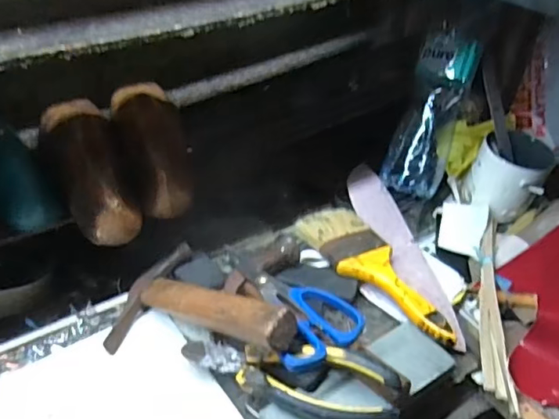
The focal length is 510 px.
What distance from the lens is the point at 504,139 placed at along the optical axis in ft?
2.167

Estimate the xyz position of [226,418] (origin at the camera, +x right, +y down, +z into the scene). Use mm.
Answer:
(-45, 178, 435)

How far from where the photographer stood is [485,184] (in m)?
0.638

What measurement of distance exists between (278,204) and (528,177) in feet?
1.011

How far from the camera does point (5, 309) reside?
510 millimetres

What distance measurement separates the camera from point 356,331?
42.6 cm

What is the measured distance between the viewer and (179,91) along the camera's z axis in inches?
26.22

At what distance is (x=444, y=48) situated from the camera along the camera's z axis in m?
0.620

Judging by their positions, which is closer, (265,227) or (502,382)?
(502,382)

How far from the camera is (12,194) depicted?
46.0 cm

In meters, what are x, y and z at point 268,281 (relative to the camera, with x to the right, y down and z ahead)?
(-0.011, 0.068, 0.487)

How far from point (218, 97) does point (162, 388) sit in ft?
1.250

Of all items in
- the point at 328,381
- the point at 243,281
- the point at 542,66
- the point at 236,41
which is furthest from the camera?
the point at 236,41

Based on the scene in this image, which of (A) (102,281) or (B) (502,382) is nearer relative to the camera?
(B) (502,382)

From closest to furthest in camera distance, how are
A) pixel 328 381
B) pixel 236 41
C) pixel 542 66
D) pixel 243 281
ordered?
pixel 328 381 → pixel 243 281 → pixel 542 66 → pixel 236 41

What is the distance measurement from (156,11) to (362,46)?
1.419 ft

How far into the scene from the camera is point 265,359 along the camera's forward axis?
432mm

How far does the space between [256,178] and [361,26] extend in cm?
29.4

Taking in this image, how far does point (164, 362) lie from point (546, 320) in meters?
0.401

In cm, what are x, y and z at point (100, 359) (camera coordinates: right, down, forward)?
(-16.6, 14.0, 47.5)

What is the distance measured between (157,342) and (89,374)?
2.56 inches

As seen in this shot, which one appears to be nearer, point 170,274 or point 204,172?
point 170,274

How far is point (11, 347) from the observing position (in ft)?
1.596
